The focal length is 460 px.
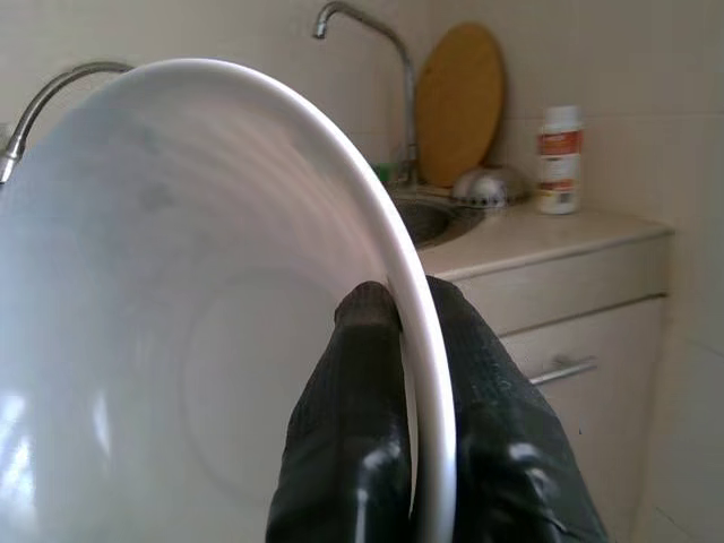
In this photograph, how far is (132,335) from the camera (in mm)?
134

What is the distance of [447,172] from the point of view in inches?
34.31

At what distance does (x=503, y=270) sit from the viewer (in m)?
0.479

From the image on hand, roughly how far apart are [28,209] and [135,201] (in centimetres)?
2.8

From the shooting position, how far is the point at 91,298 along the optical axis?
0.428 feet

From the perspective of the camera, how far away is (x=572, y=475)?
5.6 centimetres

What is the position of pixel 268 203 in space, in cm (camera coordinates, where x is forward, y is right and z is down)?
(11.3, -2.3, -1.5)

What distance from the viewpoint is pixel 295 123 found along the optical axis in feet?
0.246

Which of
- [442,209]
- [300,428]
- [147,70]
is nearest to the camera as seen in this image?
[300,428]

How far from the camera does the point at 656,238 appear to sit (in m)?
0.530

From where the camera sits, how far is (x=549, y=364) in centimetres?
53.1

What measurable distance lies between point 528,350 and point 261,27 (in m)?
0.749

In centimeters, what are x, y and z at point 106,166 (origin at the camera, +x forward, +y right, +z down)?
(11.4, -6.4, -2.5)

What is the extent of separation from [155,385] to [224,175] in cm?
6.9

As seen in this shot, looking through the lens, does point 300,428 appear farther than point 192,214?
No

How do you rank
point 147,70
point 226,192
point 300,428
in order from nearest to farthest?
point 300,428, point 147,70, point 226,192

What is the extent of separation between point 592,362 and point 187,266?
0.541 metres

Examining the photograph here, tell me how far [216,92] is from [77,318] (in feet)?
0.278

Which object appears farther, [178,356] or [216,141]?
[178,356]

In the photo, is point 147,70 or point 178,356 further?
point 178,356

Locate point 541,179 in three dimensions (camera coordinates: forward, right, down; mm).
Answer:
(640, 250, -121)

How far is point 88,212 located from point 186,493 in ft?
0.274

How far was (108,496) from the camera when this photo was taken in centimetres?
13.0
